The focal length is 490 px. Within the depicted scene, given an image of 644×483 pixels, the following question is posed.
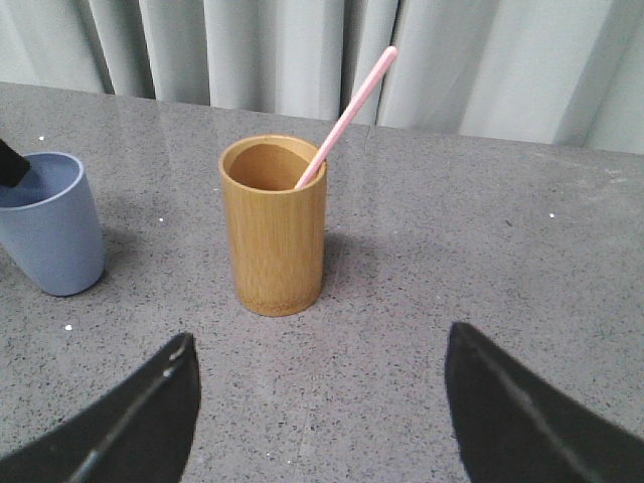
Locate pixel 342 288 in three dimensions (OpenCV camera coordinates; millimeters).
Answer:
(21, 53, 445)

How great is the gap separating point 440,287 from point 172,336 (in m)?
0.236

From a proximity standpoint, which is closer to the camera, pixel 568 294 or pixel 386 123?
pixel 568 294

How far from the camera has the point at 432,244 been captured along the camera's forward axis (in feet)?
1.637

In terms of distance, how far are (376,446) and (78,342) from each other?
0.239m

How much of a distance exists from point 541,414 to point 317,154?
300 millimetres

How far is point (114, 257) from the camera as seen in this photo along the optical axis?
1.530 ft

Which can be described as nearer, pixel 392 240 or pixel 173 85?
pixel 392 240

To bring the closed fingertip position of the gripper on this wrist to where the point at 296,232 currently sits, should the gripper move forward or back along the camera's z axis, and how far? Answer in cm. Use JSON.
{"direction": "forward", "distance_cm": 23.9}

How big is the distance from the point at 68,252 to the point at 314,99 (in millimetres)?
403

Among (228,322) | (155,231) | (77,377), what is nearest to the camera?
(77,377)

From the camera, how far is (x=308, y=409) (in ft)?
1.156

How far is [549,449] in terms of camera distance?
0.067 meters

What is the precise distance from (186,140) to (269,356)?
35.7cm

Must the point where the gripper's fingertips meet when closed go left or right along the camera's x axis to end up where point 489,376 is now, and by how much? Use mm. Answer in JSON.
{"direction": "right", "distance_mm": 27}

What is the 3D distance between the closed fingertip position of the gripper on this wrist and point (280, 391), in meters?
0.262

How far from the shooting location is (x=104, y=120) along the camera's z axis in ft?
2.197

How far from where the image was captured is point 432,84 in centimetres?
65.6

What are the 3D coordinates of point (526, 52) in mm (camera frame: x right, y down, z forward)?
(257, -218, 617)

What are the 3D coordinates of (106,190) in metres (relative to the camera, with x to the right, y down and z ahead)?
(-0.234, -0.043, 0.548)

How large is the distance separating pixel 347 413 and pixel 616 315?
0.257 meters

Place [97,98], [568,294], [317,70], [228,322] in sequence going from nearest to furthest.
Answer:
[228,322] < [568,294] < [317,70] < [97,98]

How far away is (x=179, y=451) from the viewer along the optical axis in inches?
3.80

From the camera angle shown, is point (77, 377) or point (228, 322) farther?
point (228, 322)

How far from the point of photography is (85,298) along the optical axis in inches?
16.72

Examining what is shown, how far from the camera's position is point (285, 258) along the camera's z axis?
368 millimetres

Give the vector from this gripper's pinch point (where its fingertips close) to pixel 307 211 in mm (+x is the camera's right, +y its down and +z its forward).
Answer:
(-11, -45, 234)
